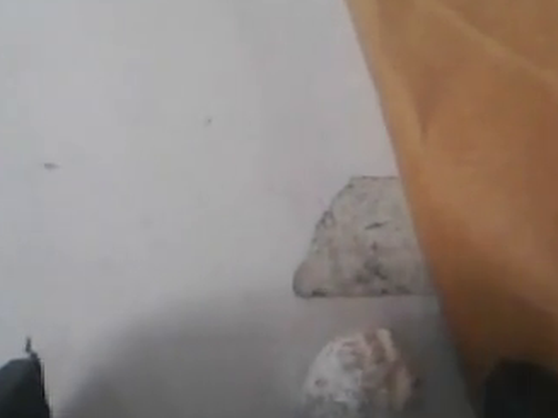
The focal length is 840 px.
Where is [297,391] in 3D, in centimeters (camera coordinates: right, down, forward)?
(0.3, 3.0, 13.7)

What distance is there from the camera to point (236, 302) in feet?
0.448

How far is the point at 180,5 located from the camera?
14.0cm

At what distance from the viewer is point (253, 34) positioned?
0.467 ft

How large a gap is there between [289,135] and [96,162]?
0.032 m

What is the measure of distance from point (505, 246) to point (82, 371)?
0.218 ft

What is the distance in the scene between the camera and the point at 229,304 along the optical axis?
0.447ft

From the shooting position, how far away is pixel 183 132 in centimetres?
13.7

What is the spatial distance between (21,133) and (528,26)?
0.257ft

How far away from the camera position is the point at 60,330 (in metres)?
0.130

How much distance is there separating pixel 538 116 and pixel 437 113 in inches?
0.60

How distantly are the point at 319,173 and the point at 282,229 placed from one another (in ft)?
0.038

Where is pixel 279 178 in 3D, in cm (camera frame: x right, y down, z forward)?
(0.0, -0.5, 14.0)

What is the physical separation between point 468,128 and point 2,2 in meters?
0.076

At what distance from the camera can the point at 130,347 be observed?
0.132 metres

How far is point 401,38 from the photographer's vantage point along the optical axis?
135 mm

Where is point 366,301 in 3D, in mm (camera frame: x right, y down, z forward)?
(15, 15, 141)

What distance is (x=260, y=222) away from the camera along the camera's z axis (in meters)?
0.139
